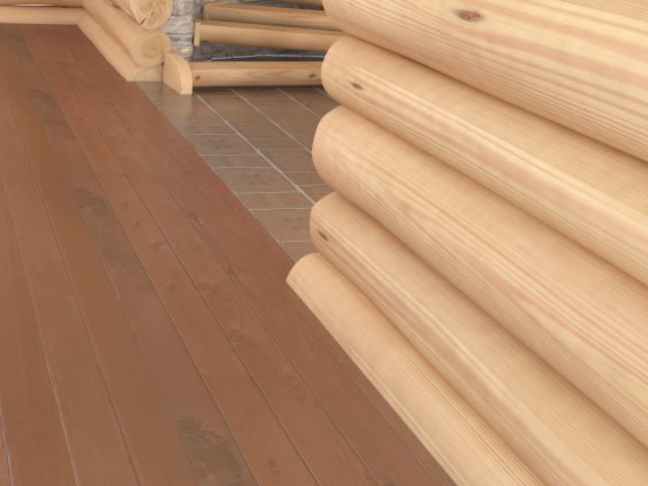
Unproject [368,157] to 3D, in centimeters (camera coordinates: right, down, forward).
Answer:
(18, -35, 411)

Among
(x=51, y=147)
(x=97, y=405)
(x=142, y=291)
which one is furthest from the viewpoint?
(x=51, y=147)

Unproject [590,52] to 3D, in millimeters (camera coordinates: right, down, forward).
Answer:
(696, -500, 2710)

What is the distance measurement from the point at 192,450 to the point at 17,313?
1.25 meters

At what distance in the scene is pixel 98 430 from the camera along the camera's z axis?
3409mm

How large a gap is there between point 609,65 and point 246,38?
6.78 metres

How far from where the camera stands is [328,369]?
4.02m

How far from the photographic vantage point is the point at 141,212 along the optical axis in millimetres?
5530

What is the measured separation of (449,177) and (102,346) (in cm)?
153

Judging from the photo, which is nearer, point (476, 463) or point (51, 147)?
point (476, 463)

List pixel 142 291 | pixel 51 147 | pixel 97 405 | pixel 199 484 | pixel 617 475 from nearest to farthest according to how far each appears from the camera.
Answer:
1. pixel 617 475
2. pixel 199 484
3. pixel 97 405
4. pixel 142 291
5. pixel 51 147

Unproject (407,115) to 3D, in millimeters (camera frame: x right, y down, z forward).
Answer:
(308, -474, 3769)

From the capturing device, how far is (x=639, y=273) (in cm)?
265

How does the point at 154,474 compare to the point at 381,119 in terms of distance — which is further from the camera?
the point at 381,119

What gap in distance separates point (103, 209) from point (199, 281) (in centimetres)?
109

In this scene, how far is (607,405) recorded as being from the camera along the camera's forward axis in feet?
9.06

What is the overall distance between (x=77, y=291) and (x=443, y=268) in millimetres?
1793

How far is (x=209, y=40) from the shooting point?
908 cm

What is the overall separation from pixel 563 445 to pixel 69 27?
30.7 feet

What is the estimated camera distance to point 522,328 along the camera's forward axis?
10.1 feet

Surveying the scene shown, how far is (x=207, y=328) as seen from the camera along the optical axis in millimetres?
4249

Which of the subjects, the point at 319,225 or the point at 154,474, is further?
the point at 319,225

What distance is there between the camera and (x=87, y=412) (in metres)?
3.51
